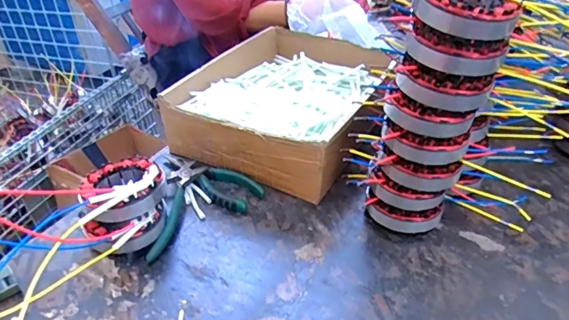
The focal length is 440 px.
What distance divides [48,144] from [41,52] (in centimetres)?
47.7

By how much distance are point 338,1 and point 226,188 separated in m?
0.402

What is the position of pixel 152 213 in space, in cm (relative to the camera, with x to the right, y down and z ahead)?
(-14.0, 5.7, 46.5)

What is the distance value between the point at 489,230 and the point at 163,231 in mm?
368

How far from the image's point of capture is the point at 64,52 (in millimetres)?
1420

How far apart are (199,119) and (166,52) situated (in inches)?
21.80

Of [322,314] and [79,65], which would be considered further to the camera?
[79,65]

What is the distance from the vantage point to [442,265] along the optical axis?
461 millimetres

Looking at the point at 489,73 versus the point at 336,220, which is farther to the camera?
the point at 336,220

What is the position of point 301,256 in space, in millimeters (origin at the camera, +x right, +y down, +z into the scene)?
(19, 103, 468)

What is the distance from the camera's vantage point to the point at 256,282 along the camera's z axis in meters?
0.440

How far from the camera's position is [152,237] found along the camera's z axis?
0.471 metres

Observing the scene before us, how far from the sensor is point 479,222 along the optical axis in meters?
0.513

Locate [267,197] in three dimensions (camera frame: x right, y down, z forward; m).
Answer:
(-0.021, 0.047, 0.542)

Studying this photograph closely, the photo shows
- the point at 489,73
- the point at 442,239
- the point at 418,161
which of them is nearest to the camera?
the point at 489,73

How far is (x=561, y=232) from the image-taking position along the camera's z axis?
50.0 cm

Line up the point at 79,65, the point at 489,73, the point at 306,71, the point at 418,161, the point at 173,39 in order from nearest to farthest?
the point at 489,73 < the point at 418,161 < the point at 306,71 < the point at 173,39 < the point at 79,65

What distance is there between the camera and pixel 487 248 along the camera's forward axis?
0.480m

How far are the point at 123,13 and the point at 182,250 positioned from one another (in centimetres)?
92.9

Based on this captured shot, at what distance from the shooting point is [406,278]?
0.444m

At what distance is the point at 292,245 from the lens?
0.482 metres

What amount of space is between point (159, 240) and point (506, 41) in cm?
38.4

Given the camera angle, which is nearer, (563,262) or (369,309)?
(369,309)
